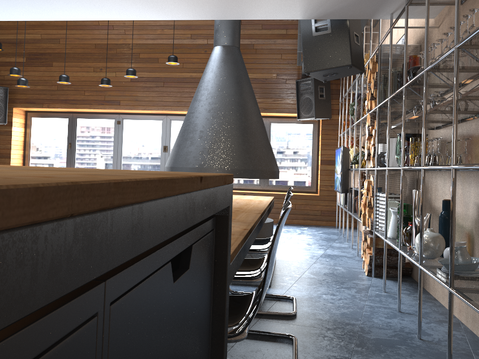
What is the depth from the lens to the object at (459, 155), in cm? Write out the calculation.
Opposite edges: (460, 138), (459, 164)
Actual size across the view ≈ 16.3 cm
Apparent size = √((460 − 459)² + (164 − 138)²) = 26 px
Focal length ≈ 500 px
Distance from the camera = focal length × actual size ÷ apparent size = 500 × 16.3 ÷ 26 = 313.5 cm
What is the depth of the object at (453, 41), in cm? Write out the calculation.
Opposite edges: (452, 26), (451, 49)
Actual size across the view ≈ 12.7 cm
Apparent size = √((452 − 451)² + (49 − 26)²) = 23 px
Distance from the camera = focal length × actual size ÷ apparent size = 500 × 12.7 ÷ 23 = 276.1 cm
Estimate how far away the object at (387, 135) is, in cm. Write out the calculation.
Opposite edges: (373, 137), (410, 134)
Actual size across the view ≈ 34.2 cm
Apparent size = √((410 − 373)² + (137 − 134)²) = 37 px
Distance from the camera = focal length × actual size ÷ apparent size = 500 × 34.2 ÷ 37 = 462.2 cm
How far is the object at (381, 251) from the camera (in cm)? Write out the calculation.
Opposite edges: (367, 251), (398, 251)
Actual size across the view ≈ 28.8 cm
Apparent size = 398 − 367 = 31 px
Distance from the camera = focal length × actual size ÷ apparent size = 500 × 28.8 ÷ 31 = 464.5 cm
